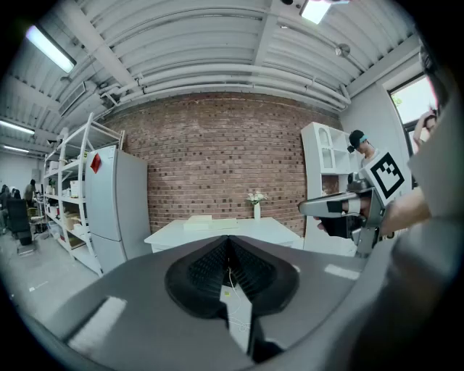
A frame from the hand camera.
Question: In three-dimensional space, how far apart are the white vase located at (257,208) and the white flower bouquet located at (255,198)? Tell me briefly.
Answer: Somewhere around 13.9 centimetres.

